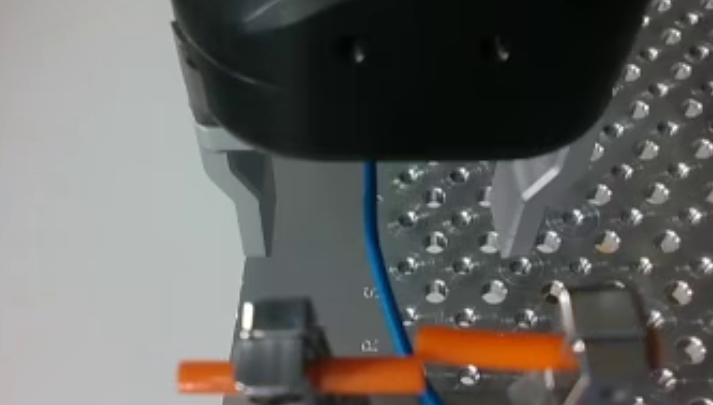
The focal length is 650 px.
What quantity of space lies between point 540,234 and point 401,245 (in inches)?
1.99

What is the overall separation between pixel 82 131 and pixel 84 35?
7.5 centimetres

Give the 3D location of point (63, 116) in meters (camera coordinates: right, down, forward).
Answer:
(-0.153, -0.045, 0.338)

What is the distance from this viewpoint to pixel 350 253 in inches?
9.58

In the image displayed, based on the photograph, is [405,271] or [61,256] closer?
[405,271]

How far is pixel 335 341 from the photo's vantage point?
22.6 cm

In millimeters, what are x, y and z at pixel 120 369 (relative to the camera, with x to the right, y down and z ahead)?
(-93, 66, 254)

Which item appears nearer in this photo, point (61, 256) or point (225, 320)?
point (225, 320)

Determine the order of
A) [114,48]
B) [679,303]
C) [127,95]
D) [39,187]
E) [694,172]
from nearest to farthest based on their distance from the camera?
[679,303], [694,172], [39,187], [127,95], [114,48]

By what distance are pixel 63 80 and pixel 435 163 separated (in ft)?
0.718

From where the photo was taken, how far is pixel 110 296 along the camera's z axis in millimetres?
273

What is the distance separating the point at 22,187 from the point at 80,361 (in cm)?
10.5

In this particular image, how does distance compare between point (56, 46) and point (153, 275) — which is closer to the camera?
point (153, 275)

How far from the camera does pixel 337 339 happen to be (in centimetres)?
22.6

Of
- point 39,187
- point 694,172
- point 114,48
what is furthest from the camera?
point 114,48

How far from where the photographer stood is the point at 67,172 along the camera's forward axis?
1.040 feet

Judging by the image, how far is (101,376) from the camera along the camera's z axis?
25.4cm

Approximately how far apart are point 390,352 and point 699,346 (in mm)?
99

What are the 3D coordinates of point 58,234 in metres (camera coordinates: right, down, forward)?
(-0.137, 0.015, 0.297)

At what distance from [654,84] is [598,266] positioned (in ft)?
0.293

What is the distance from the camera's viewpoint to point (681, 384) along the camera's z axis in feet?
0.676

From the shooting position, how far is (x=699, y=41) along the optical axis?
28.0 cm

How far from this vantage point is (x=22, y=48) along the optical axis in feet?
1.227
